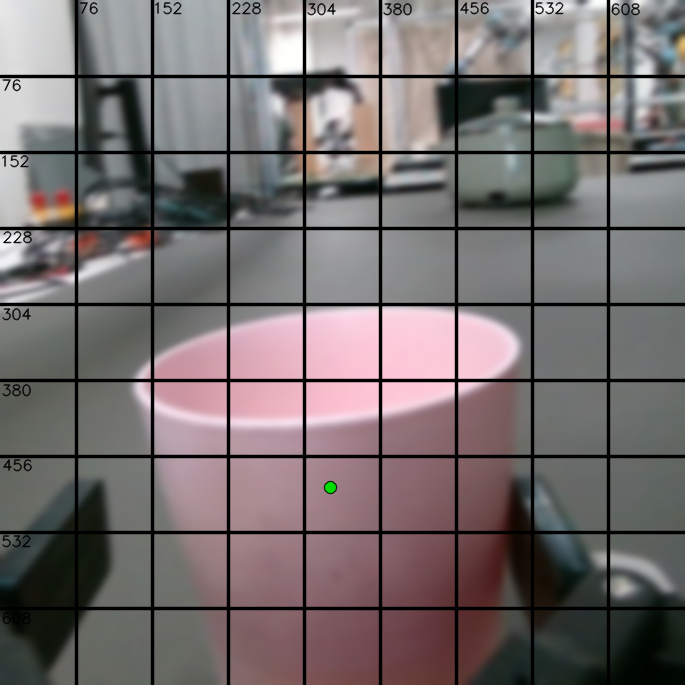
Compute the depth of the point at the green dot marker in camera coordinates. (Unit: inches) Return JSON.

{"answer_in": 4.4}

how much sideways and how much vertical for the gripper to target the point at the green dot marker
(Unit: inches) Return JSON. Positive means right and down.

{"right_in": 0.3, "down_in": -1.2}

